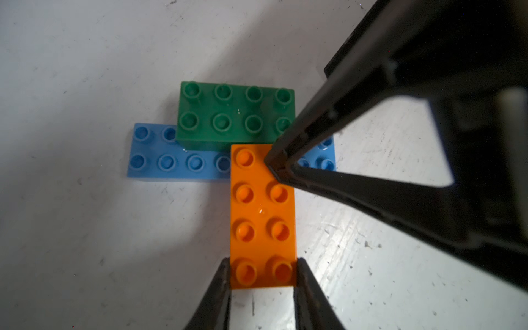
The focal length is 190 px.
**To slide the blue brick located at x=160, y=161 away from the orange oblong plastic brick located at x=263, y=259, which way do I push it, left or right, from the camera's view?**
Left.

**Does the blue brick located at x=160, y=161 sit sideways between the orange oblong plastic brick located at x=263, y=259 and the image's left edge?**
Yes.

